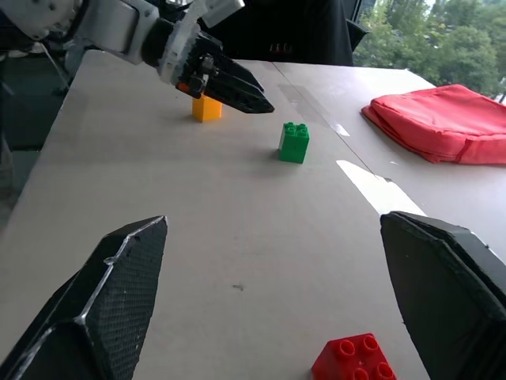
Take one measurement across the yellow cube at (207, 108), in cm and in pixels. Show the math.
Real span: about 4.2 cm
Endpoints: (192, 108), (221, 108)
Apparent span = 221 - 192 = 29 px
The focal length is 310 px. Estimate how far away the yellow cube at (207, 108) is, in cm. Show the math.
Distance from the camera = focal length * real span / apparent span = 310 * 4.2 / 29 = 44.9 cm
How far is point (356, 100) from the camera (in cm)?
57.8
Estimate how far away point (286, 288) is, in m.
0.242
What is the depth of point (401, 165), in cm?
41.2
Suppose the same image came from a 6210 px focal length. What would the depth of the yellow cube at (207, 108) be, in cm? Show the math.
Distance from the camera = focal length * real span / apparent span = 6210 * 4.2 / 29 = 899.4 cm
